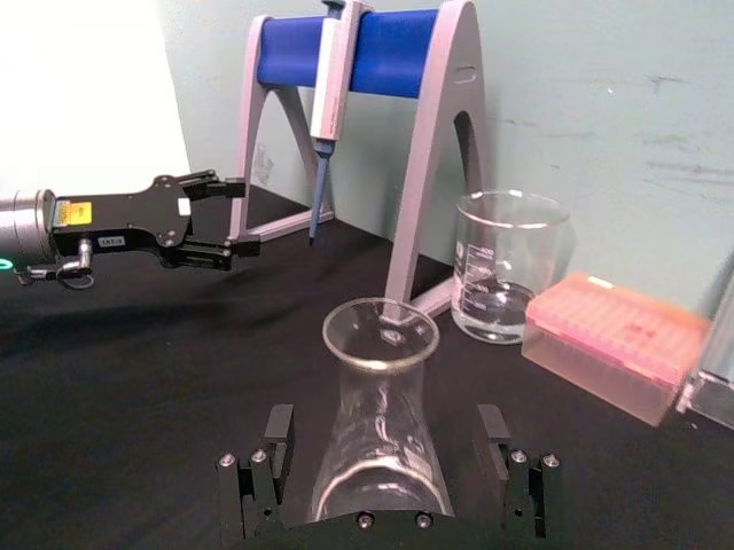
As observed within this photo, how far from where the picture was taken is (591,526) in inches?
10.02

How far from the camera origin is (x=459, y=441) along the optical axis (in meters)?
0.311

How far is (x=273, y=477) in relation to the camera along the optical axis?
134 millimetres

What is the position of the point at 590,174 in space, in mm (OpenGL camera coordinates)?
(196, 88, -390)

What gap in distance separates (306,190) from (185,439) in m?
0.487

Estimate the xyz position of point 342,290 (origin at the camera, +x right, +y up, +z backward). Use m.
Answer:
(-0.024, -0.017, -0.495)

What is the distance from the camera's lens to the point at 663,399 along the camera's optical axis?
308 mm

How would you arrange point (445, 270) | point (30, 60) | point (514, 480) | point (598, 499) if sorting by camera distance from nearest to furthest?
point (514, 480) < point (598, 499) < point (445, 270) < point (30, 60)

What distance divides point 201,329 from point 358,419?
0.967ft

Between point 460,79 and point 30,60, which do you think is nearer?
point 460,79

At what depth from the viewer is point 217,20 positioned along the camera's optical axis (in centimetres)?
75.6

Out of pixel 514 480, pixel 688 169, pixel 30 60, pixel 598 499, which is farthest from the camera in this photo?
pixel 30 60

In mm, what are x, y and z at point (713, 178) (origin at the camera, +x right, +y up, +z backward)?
(255, 71, -326)

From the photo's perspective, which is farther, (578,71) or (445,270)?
(445,270)

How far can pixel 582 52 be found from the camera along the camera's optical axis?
0.362 meters

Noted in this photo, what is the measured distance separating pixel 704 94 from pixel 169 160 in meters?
1.013

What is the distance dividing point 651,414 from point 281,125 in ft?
2.057

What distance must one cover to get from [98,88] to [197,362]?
0.784 metres

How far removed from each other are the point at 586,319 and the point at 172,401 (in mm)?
327

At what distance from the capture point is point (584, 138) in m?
0.384

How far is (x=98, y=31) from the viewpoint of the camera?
86.3 cm

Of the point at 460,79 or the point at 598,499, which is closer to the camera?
the point at 598,499

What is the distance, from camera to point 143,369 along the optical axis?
0.380m
